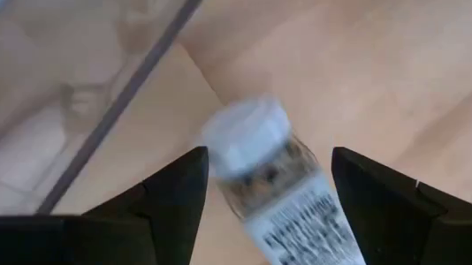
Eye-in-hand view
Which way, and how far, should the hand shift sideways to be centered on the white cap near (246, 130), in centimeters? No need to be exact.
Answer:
left 1 centimeter
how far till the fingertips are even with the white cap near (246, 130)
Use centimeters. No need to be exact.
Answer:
around 2 centimeters
